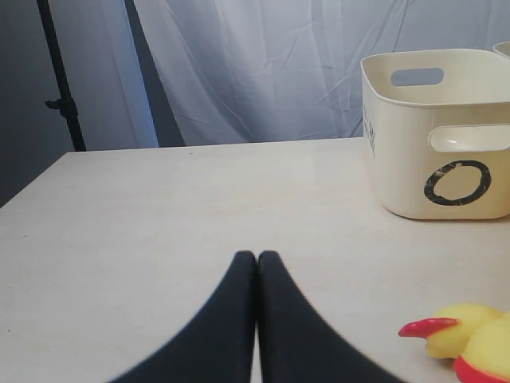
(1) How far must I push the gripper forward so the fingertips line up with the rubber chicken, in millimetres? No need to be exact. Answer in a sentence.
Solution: Looking down the gripper's axis, the fingertips are behind the rubber chicken by 109 millimeters.
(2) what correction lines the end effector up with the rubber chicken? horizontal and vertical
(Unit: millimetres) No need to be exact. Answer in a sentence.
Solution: Before approaching the rubber chicken, the arm must first move 141 millimeters to the right and 120 millimeters down.
